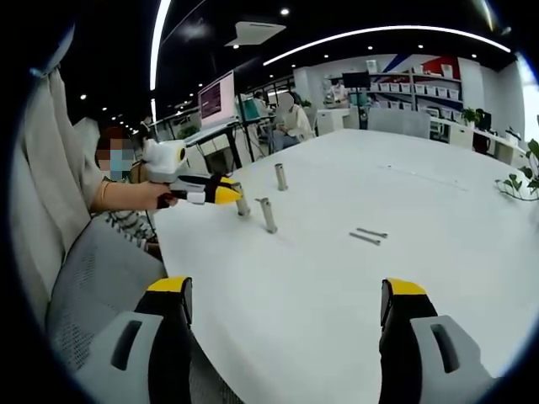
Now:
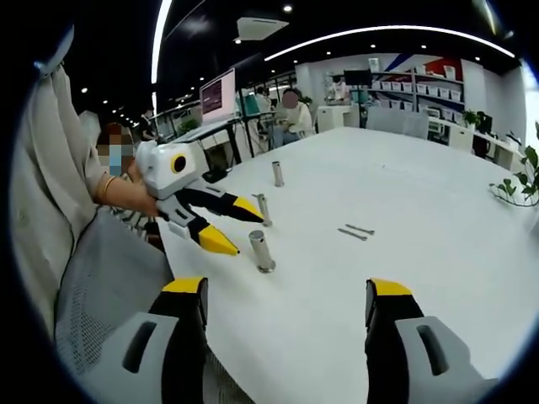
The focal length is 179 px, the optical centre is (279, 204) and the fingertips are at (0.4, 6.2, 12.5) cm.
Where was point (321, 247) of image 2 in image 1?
[331, 252]
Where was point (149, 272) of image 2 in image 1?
[146, 282]
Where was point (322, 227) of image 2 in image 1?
[330, 232]
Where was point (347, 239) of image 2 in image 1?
[359, 243]
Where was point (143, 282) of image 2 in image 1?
[139, 293]
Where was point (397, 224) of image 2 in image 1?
[408, 225]
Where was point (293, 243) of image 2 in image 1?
[301, 249]
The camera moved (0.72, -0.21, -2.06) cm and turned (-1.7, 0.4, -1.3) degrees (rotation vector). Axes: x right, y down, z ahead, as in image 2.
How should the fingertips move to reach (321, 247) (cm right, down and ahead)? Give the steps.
Same point in image 1: (331, 252)
Lens distortion: small
With the camera's turn undone = (331, 252) rotated by (1.7, -0.4, 1.3) degrees = (328, 247)
Shift in x = 328 - 321 = 7 px, too small to triangulate
Depth ≈ 26.6 cm
Right of the camera ≈ 6.4 cm
Down from the camera ≈ 6.6 cm
From the fingertips = (right, down, depth) - fingertips = (6.4, 6.6, 26.6) - (0.4, 6.2, 12.5) = (6.0, 0.4, 14.1) cm
If I closed now, would that point be between the fingertips? no
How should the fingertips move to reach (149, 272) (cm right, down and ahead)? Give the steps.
Same point in image 1: (146, 282)
Lens distortion: too large to triangulate
Depth ≈ 23.8 cm
Right of the camera ≈ -23.3 cm
Down from the camera ≈ 12.2 cm
From the fingertips = (right, down, depth) - fingertips = (-23.3, 12.2, 23.8) - (0.4, 6.2, 12.5) = (-23.7, 6.0, 11.3) cm
If I closed now, would that point be between the fingertips? no
